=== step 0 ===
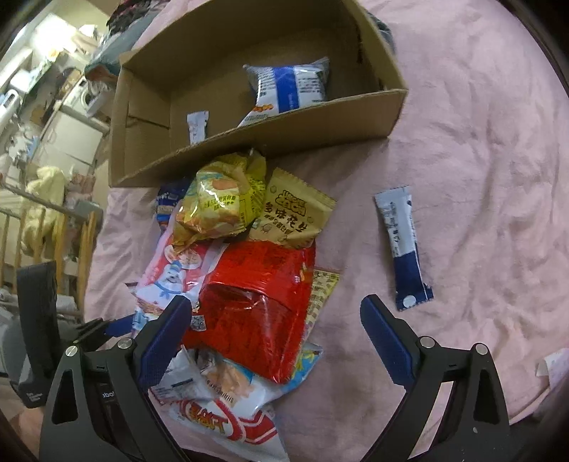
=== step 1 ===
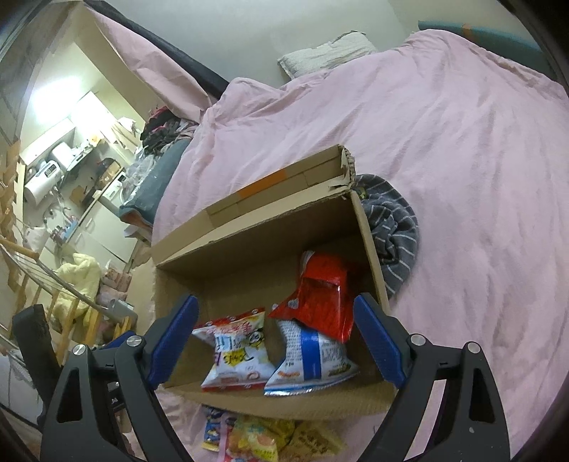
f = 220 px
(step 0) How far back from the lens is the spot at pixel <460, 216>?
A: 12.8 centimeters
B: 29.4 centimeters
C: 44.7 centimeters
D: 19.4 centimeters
A

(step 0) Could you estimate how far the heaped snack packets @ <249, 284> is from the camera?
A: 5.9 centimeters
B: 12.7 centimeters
B

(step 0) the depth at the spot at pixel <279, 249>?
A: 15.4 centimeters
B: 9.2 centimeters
A

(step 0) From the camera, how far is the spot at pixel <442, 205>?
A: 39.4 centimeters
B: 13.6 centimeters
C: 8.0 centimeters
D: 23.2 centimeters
B

